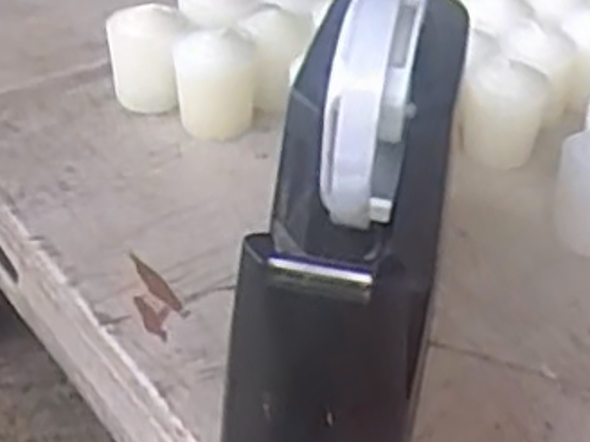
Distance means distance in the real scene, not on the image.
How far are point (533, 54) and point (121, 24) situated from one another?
0.670 feet

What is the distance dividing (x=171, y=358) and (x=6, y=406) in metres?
1.058

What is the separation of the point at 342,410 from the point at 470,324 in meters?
0.132

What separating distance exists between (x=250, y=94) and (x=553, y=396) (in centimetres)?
21.9

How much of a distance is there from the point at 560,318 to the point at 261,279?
179 millimetres

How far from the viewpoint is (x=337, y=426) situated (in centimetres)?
30.5

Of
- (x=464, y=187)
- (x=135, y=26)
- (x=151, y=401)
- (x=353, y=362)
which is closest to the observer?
(x=353, y=362)

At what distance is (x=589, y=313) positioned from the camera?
0.423 metres

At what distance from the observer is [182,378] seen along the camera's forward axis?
395mm

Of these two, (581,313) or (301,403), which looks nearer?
(301,403)

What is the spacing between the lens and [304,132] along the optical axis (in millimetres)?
355

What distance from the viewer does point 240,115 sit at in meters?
0.540

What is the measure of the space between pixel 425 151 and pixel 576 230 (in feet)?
0.430

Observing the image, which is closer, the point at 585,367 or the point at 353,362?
the point at 353,362

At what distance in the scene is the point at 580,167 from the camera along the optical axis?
442mm

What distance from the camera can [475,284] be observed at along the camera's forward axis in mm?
439

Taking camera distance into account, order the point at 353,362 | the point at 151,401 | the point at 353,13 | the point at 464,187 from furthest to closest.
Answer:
1. the point at 464,187
2. the point at 151,401
3. the point at 353,13
4. the point at 353,362

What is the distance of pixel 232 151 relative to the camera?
0.512 meters

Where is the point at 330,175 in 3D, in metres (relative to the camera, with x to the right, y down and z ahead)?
(0.011, -0.015, 0.340)

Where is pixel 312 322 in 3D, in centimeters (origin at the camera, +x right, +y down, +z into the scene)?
(0.5, 2.7, 28.6)

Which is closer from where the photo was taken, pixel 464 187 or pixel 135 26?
pixel 464 187

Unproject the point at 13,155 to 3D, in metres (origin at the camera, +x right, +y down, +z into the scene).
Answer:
(-0.133, -0.031, 0.514)

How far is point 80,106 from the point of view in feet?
1.772
